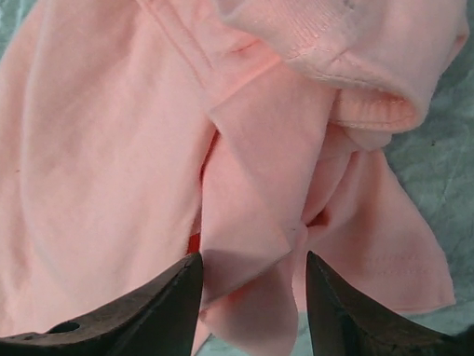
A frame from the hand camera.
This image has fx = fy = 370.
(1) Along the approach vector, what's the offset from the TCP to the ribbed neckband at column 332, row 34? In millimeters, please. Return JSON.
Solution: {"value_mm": 20}
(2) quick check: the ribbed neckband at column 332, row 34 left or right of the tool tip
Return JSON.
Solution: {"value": "right"}
